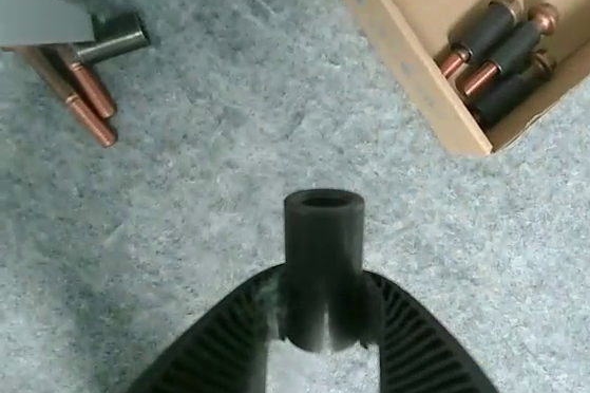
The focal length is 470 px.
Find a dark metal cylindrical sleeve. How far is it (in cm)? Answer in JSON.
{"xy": [322, 281], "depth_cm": 10.9}
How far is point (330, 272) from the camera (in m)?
0.109
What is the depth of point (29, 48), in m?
0.237
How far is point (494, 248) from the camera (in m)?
0.308
